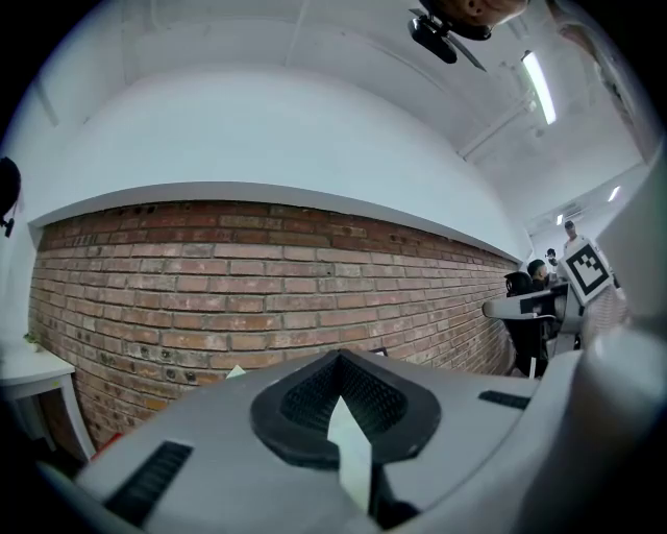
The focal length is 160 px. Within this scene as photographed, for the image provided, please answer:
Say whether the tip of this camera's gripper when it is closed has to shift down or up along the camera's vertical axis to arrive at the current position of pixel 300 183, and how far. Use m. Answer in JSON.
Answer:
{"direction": "up", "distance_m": 0.334}

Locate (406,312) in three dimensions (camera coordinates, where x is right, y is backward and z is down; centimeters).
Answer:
(31.3, -65.6, 19.3)

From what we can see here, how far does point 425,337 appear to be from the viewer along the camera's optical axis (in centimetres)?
66.0

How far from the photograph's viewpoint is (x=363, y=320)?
0.571 metres

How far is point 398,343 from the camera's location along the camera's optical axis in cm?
59.8

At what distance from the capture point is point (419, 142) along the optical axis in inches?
39.49

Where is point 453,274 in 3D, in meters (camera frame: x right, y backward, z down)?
(0.748, -0.870, 0.036)

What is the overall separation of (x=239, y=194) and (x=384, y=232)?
2.053 ft

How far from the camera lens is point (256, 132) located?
0.463 m

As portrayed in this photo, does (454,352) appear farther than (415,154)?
No

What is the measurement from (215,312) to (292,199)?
0.448 metres

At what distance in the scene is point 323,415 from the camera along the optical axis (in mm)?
82

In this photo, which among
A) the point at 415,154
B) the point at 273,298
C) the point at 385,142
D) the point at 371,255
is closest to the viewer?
the point at 273,298

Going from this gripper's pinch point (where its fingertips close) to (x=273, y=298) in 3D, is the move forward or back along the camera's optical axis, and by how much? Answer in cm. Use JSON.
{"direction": "forward", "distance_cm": 37.1}

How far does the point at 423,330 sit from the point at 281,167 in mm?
893

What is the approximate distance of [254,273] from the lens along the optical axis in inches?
18.92

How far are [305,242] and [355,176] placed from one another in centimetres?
32.8

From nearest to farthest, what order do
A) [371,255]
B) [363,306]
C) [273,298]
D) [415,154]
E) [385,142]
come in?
[273,298], [363,306], [371,255], [385,142], [415,154]

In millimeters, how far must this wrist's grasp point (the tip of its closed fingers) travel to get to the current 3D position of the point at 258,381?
66

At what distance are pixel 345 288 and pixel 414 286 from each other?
365 millimetres

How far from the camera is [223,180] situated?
37.6cm

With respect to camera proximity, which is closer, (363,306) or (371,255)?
(363,306)

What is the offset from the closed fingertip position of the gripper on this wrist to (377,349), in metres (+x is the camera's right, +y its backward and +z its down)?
(0.148, -0.439, 0.253)

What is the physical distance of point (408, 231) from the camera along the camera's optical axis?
80.1 cm

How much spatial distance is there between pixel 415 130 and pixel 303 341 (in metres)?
1.830

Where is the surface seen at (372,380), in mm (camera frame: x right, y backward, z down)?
(19, -71, 58)

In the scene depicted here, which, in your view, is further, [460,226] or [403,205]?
[460,226]
